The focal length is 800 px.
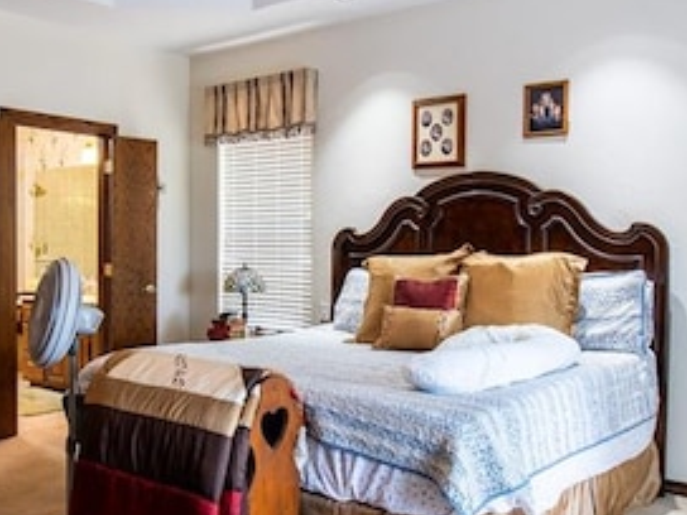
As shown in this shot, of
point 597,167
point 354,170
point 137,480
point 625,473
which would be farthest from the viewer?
point 354,170

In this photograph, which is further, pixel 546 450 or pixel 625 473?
pixel 625 473

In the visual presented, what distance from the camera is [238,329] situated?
17.8 ft

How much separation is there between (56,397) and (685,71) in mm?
5109

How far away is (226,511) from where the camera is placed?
243 cm

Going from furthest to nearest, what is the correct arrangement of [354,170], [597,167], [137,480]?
[354,170], [597,167], [137,480]

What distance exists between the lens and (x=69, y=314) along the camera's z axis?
2.94m

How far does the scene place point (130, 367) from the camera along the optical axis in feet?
9.47

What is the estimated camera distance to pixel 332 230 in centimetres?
546

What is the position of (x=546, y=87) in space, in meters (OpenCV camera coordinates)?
(1.11, -0.94, 4.57)

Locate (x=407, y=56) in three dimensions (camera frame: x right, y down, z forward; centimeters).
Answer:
(39, -126, 512)

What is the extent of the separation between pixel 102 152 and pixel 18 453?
2215 mm

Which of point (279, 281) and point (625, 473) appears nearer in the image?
point (625, 473)

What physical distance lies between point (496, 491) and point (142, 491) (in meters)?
1.17

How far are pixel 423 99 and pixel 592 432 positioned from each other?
248 centimetres

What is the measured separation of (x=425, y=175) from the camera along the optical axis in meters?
5.05

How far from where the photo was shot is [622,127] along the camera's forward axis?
4.35m

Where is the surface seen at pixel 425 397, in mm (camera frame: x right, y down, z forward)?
(271, 480, 2733)

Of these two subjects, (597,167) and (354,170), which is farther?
(354,170)

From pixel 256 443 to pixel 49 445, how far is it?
9.53 ft

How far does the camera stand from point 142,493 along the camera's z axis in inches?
104

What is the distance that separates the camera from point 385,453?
2619mm

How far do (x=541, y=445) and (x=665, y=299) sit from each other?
65.6 inches
